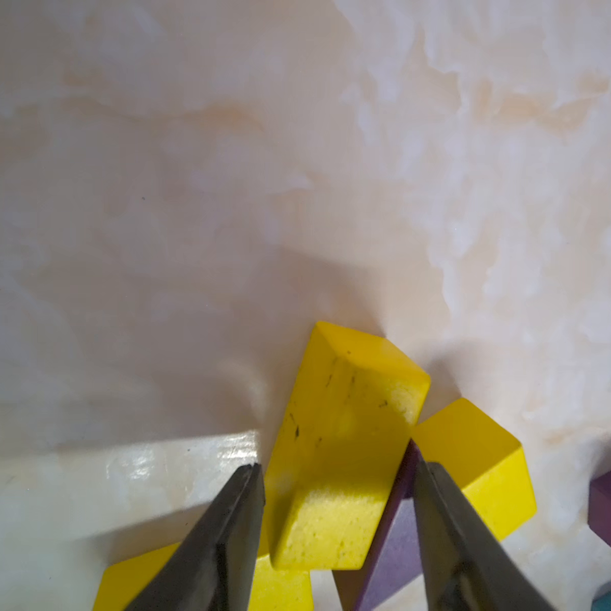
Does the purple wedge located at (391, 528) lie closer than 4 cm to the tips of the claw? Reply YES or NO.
YES

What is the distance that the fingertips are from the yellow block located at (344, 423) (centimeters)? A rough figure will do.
2 cm

